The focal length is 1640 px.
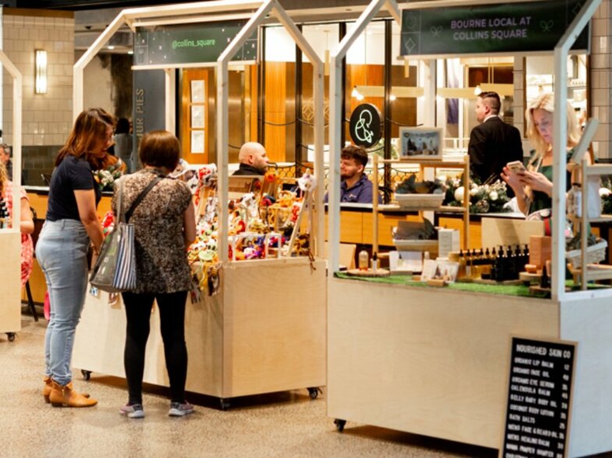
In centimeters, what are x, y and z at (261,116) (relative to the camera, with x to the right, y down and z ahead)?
(-56, -142, 2062)

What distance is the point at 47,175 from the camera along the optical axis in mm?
21236

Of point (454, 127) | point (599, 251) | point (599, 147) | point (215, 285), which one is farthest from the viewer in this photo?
point (454, 127)

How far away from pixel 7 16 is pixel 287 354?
1180 centimetres

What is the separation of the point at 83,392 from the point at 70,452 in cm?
201

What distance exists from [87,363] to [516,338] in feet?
12.2

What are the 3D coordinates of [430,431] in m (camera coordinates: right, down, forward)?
(0.58, 0.95, 7.65)

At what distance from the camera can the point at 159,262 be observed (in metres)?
8.37

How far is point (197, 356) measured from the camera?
9.15 m

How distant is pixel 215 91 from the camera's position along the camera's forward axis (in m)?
22.1

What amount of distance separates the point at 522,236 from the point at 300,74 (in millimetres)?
12413

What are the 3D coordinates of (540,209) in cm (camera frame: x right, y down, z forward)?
(118, -10, 824)

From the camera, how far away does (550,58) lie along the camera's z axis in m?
16.5

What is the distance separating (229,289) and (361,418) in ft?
4.14

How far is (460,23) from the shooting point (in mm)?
7829

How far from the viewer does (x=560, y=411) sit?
22.7 ft

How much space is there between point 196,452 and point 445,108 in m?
11.9

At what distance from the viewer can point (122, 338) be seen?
31.9ft

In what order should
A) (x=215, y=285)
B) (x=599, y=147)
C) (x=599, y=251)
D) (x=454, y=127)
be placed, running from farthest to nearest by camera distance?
1. (x=454, y=127)
2. (x=599, y=147)
3. (x=215, y=285)
4. (x=599, y=251)

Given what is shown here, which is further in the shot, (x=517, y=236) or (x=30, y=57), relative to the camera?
(x=30, y=57)

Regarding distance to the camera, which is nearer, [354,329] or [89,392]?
[354,329]

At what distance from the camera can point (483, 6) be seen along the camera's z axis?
763 cm

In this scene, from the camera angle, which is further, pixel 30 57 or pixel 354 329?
pixel 30 57
